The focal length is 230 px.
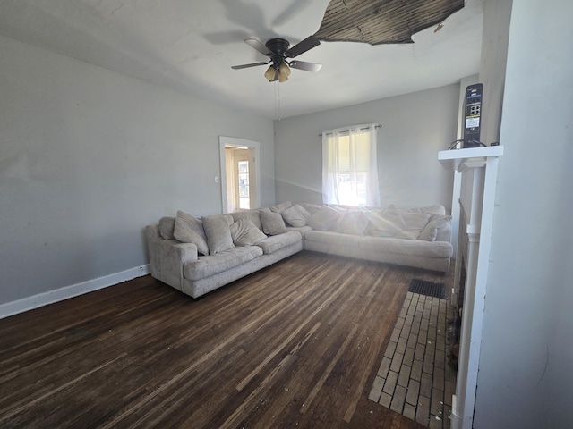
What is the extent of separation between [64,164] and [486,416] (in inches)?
163

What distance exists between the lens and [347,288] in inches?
112

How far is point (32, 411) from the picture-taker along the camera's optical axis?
54.4 inches

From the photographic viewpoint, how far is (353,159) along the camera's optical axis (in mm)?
4680

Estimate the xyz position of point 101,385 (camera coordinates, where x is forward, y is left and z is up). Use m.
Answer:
(1.55, 1.23, -1.14)

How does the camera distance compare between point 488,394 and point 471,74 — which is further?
point 471,74

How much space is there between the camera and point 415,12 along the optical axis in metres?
2.02

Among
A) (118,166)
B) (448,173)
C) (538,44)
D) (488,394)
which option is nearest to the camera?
(538,44)

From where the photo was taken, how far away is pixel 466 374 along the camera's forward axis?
3.61ft

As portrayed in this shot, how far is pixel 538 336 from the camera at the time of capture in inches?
37.9

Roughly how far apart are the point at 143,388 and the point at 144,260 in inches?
91.7

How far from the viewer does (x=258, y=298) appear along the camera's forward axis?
8.70 ft

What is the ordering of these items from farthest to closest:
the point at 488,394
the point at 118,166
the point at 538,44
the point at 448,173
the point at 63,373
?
the point at 448,173
the point at 118,166
the point at 63,373
the point at 488,394
the point at 538,44

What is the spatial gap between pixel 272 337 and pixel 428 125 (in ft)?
13.5

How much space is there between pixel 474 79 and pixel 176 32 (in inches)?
156

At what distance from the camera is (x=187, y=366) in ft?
5.52

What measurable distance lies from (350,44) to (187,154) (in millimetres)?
2896

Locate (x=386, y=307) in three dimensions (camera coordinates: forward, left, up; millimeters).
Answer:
(2410, -1035, -961)

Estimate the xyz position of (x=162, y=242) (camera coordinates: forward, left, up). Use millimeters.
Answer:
(2883, 1537, -350)

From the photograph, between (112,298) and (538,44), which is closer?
(538,44)

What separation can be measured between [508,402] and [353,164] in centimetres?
411

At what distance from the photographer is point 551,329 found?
3.09ft

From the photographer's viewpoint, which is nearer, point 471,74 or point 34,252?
point 34,252
